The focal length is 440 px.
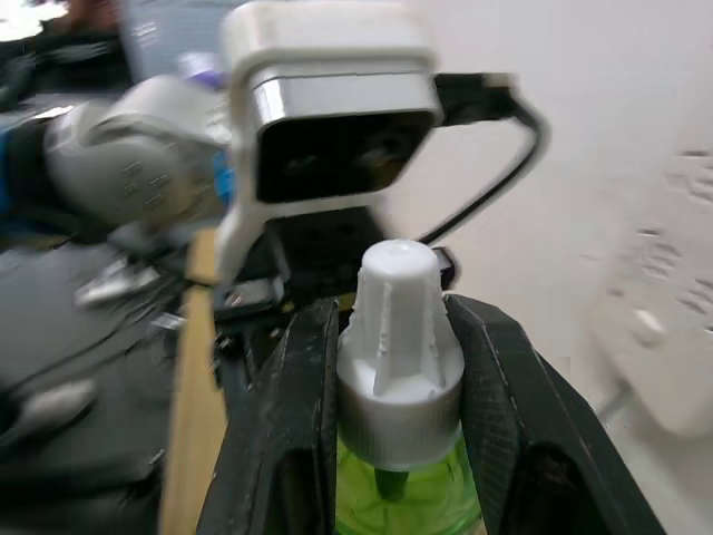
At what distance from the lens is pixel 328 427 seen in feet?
0.209

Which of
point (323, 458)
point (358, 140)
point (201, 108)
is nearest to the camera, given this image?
point (323, 458)

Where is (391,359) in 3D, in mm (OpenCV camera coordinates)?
(6, 17, 78)

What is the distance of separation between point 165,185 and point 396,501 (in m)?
0.171

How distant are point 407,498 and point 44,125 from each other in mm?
228

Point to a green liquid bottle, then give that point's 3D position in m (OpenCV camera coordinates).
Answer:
[406, 497], at (0.011, 0.054, 0.102)

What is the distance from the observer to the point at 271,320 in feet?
0.431

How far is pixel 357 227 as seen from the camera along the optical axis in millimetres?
147

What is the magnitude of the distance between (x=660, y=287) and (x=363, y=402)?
7.83 inches

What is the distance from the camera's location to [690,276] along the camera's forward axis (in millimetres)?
198

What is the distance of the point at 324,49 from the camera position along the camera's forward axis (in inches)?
3.84

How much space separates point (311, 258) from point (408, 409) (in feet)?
0.225

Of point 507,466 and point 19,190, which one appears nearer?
point 507,466

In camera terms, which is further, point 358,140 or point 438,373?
point 358,140

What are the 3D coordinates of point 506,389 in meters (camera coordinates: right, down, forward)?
(0.022, 0.019, 0.065)

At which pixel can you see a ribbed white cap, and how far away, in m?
[397, 324], 0.076 m

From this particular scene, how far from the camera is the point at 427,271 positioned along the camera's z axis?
0.077 m

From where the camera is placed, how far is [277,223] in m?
0.142

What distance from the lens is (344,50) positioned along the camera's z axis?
0.325 ft
